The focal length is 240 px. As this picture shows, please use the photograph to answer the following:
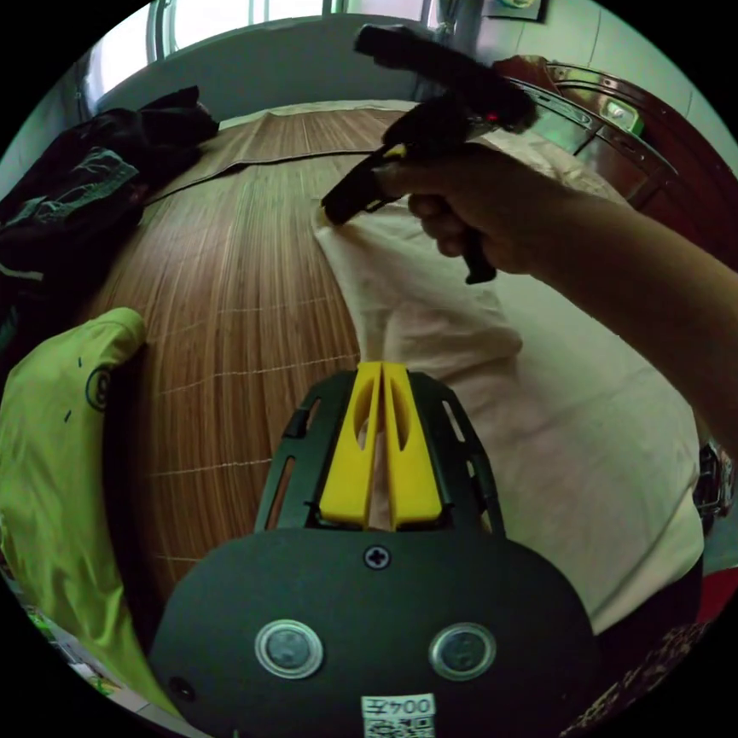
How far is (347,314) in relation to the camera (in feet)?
1.242

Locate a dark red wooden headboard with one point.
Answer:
(646, 158)

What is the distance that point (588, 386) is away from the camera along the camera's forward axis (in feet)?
1.125

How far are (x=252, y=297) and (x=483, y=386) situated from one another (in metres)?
0.404

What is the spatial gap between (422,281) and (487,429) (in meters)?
0.268

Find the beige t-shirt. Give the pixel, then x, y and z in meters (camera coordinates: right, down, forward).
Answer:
(561, 431), at (0.316, 0.102, 0.309)

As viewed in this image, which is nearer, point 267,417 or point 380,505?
point 380,505

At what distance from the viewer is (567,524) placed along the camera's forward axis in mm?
245

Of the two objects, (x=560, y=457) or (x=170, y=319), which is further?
(x=170, y=319)

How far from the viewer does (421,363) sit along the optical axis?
33.2 cm

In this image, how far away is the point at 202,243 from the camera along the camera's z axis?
44.1 cm

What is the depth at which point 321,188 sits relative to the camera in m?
0.541

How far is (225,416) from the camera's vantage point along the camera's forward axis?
0.293m

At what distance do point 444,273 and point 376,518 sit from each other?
41.2 cm

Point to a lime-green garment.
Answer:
(49, 448)

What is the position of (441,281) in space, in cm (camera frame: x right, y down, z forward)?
(13.1, -16.0, 40.7)

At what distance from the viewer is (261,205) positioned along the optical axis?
0.501 metres

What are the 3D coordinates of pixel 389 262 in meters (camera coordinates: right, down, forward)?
(0.037, -0.195, 0.415)

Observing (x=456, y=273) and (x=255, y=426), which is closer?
(x=255, y=426)

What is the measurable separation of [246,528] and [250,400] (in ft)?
0.558
